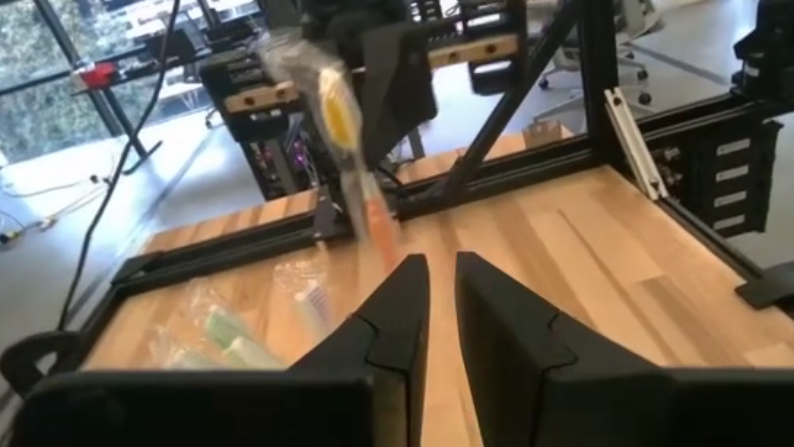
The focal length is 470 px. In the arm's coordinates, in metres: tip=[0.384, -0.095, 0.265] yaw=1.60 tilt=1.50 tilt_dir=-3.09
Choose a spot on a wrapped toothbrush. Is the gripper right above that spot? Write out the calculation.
Wrapped toothbrush: pixel (345, 140)
Where the gripper would land: below the image
Gap right in the image ~ -0.031 m
Gap up in the image ~ 0.090 m
Image right, in the arm's axes = (cos(yaw), sin(yaw)) = (cos(1.60), sin(1.60)) = (-0.029, 1.000)
Image up, in the arm's axes = (-sin(yaw), cos(yaw)) = (-1.000, -0.029)
Move = gap right * image right + gap up * image up = -0.031 * (-0.029, 1.000) + 0.090 * (-1.000, -0.029) = (-0.089, -0.034) m
Goal = tip + move = (0.384, -0.095) + (-0.089, -0.034) = (0.295, -0.129) m
Distance to move = sqrt((-0.089)**2 + (-0.034)**2) = 0.095 m
Lined up (within 0.02 m)? 0.095 >= 0.02, so no
